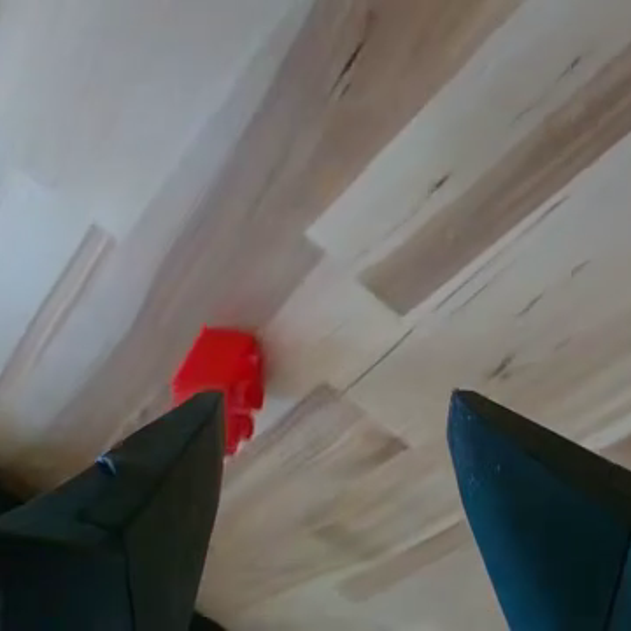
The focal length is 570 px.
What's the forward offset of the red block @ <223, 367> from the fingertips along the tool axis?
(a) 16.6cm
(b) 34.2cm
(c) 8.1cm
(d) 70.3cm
c
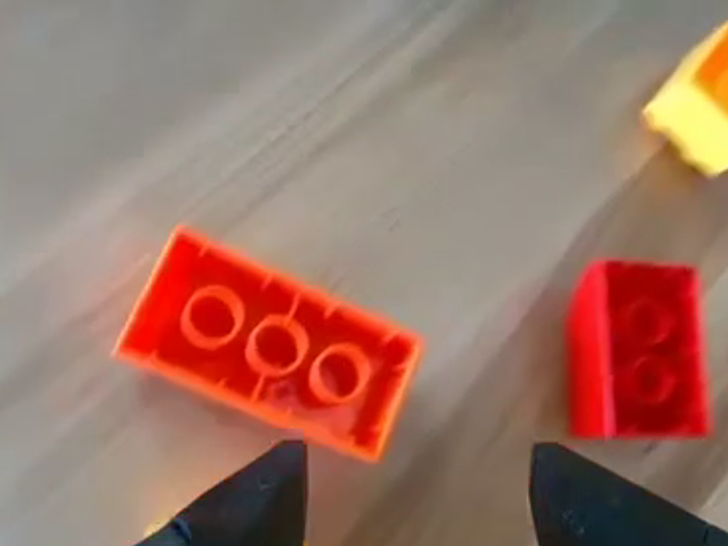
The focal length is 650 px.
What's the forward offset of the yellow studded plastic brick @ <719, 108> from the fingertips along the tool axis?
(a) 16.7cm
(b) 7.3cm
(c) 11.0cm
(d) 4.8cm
c
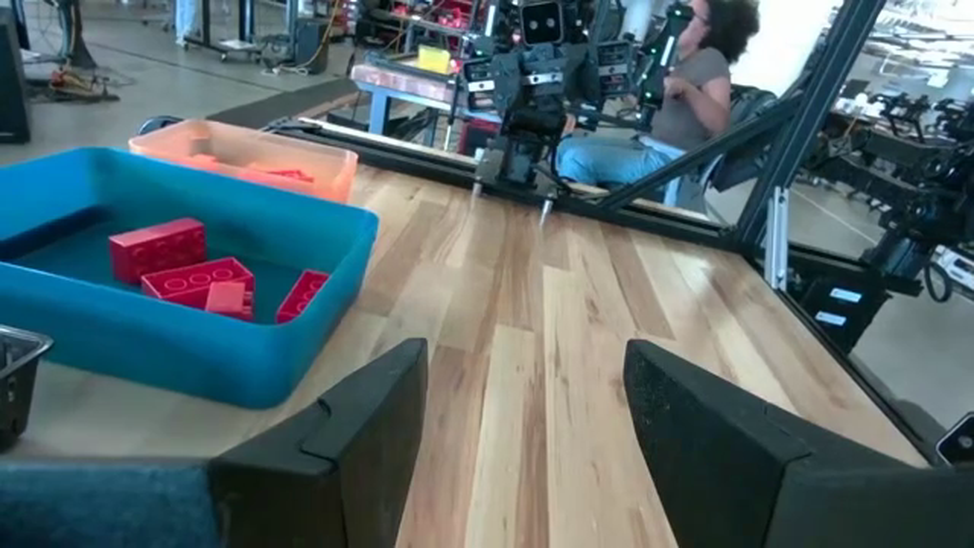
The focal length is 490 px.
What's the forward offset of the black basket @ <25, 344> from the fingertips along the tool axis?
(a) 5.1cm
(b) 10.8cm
b
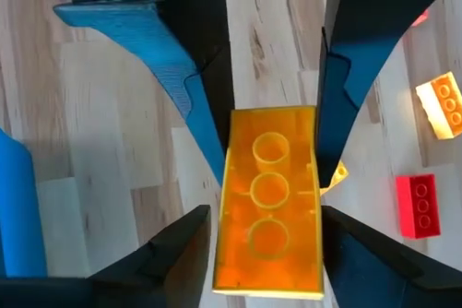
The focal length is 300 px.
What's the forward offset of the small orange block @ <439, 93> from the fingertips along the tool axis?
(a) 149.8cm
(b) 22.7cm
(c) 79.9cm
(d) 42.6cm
b
